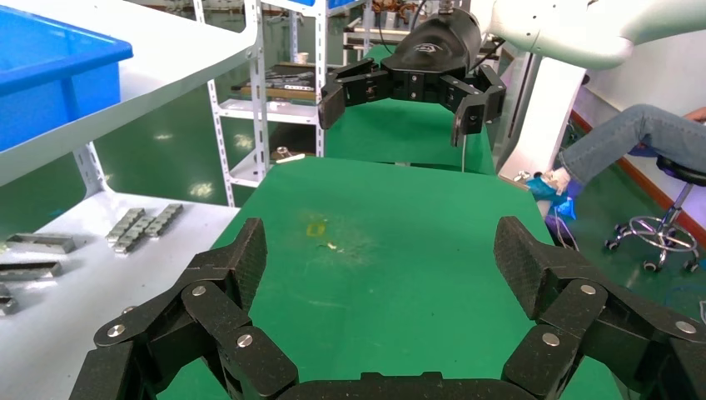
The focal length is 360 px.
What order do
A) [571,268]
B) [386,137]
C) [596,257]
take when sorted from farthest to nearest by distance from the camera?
[596,257]
[386,137]
[571,268]

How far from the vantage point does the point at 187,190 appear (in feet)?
7.46

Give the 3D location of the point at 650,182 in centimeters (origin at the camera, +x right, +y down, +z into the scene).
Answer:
(222.8, -16.2, 269.3)

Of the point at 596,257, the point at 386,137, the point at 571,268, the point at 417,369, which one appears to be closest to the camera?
the point at 571,268

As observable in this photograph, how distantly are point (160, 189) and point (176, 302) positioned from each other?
8.033 feet

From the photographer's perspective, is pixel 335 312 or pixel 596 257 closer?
pixel 335 312

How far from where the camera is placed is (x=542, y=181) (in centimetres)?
190.8

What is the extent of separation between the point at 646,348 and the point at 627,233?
102.03 inches

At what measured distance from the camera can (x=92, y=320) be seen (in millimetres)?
598

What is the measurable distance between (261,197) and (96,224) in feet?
1.29

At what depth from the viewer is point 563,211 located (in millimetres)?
2101

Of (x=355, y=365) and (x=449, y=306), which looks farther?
(x=449, y=306)

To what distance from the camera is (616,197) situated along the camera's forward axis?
2.65m

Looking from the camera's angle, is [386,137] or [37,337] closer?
[37,337]

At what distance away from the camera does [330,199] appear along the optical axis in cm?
76.5

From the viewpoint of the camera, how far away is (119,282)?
674 millimetres

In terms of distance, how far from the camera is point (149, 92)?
42.3 centimetres

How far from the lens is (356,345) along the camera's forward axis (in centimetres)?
48.5

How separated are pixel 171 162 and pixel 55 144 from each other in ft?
7.97

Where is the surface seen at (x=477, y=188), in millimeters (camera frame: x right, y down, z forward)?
(284, -36, 834)

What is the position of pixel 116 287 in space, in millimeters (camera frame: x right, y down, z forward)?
(-437, 154, 661)

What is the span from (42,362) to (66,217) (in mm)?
406

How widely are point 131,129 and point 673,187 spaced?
13.359ft
